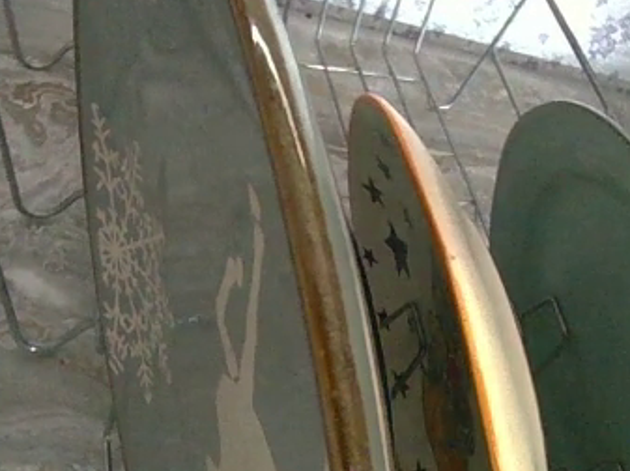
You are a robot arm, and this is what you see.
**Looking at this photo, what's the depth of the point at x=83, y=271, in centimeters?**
Looks like 37.3 centimeters.

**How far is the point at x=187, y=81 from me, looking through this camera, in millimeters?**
The point at x=187, y=81 sits about 137 millimeters away.

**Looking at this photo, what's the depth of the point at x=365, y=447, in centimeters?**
That's 6.4 centimeters.

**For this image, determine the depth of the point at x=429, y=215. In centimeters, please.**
The point at x=429, y=215 sits about 19.4 centimeters away.

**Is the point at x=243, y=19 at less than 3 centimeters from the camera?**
No.

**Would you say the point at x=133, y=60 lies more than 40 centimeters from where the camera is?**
No.

